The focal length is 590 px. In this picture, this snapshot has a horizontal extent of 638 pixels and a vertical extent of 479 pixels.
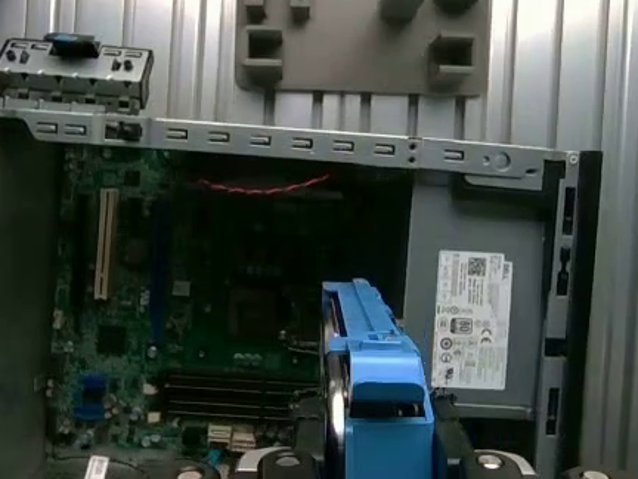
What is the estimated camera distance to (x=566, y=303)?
322 mm

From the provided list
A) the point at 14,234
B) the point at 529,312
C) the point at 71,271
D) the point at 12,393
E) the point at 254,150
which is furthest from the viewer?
the point at 71,271

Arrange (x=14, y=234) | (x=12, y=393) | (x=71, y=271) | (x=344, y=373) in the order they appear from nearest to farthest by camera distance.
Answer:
(x=344, y=373)
(x=14, y=234)
(x=12, y=393)
(x=71, y=271)

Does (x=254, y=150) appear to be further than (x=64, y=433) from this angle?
No

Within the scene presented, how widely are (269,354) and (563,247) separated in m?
0.25

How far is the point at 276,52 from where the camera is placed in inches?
17.91

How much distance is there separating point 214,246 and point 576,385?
275mm

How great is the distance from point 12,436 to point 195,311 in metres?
0.15

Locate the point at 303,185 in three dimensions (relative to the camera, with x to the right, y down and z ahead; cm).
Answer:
(-0.8, -2.9, 31.3)

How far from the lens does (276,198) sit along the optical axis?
46.3 cm

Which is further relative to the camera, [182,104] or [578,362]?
[182,104]

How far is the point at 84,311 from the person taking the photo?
466 millimetres

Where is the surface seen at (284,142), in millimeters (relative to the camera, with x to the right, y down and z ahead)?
(-18, -51, 307)

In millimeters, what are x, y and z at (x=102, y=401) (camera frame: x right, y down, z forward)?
(-171, 127, 471)

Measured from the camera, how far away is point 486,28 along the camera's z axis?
472mm

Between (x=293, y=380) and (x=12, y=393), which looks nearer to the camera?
(x=12, y=393)

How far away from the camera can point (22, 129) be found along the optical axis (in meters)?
0.39

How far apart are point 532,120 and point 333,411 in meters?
0.41

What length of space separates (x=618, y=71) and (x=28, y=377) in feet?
1.74

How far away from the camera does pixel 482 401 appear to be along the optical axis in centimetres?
33.5

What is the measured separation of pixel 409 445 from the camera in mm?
134

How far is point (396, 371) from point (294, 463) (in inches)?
1.38

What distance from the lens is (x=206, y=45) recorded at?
1.552 ft
